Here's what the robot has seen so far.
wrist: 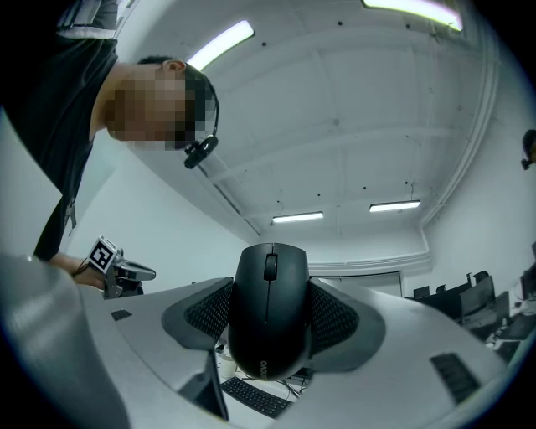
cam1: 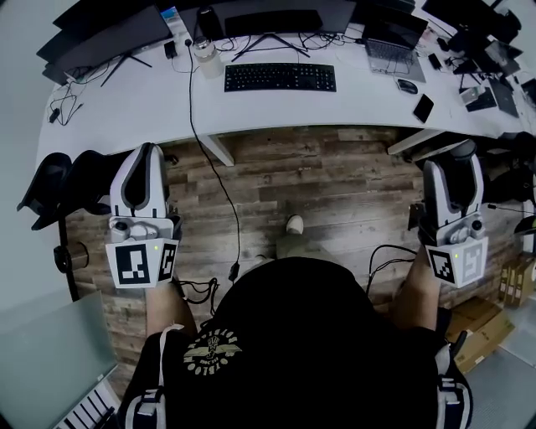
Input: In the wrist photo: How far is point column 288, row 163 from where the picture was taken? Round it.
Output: 8 feet
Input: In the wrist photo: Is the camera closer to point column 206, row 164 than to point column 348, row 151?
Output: No
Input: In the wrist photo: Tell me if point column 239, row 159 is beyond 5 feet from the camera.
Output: Yes
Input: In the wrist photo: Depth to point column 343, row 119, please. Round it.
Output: 5 feet
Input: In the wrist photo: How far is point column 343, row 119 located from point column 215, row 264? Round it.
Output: 13 feet
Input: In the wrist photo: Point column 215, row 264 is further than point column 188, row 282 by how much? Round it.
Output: 2 feet
